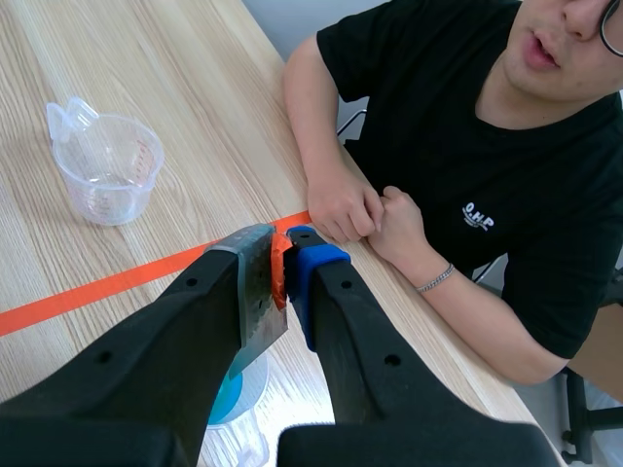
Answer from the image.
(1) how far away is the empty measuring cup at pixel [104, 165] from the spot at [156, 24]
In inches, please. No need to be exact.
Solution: about 12in
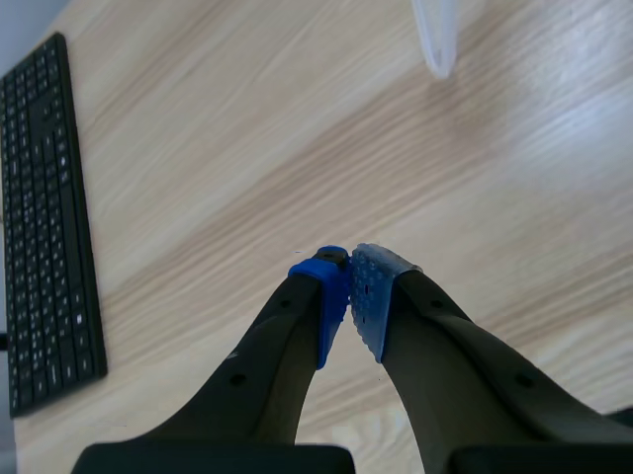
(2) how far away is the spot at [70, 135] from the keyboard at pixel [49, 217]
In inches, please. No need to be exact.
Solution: about 3in
